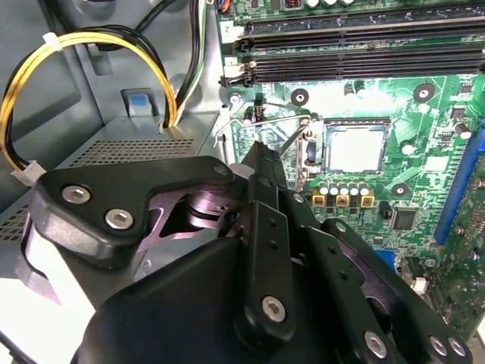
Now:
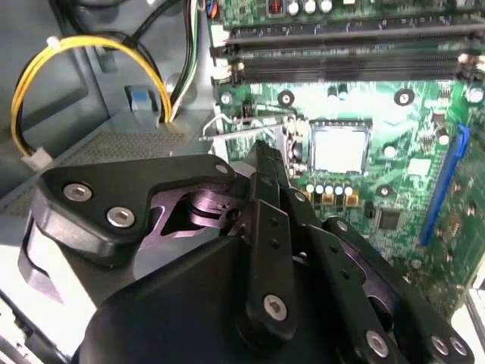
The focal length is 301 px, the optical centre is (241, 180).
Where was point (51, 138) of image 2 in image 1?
[42, 149]
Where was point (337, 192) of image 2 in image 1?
[352, 193]
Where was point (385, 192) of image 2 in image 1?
[400, 192]
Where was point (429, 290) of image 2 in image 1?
[450, 290]
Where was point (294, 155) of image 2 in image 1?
[308, 157]
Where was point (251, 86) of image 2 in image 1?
[263, 85]
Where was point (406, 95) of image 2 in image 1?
[426, 91]
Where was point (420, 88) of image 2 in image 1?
[441, 82]
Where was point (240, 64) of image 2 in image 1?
[252, 61]
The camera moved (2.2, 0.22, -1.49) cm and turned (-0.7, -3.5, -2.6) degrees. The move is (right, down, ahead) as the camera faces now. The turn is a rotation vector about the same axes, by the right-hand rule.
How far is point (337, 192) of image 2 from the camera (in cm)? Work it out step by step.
Same point in image 1: (352, 193)
Lens distortion: small
With the camera's turn undone = (352, 193) rotated by (0.7, 3.5, 2.6) degrees = (373, 195)
Parallax in x = 373 - 337 = 36 px
Pixels from centre = 373 - 241 = 132 px
Depth = (focal length * move right - pixels from centre * move ahead) / parallax = (301 * 2.2 - 132 * (-1.49)) / 36 = (662.2 - (-196.68)) / 36 = 858.88 / 36 = 23.9 cm
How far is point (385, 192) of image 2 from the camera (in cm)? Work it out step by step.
Same point in image 1: (400, 192)
Lens distortion: small
With the camera's turn undone = (400, 192) rotated by (0.7, 3.5, 2.6) degrees = (424, 197)
Parallax in x = 424 - 385 = 39 px
Pixels from centre = 424 - 241 = 183 px
Depth = (focal length * move right - pixels from centre * move ahead) / parallax = (301 * 2.2 - 183 * (-1.49)) / 39 = (662.2 - (-272.67)) / 39 = 934.87 / 39 = 24.0 cm
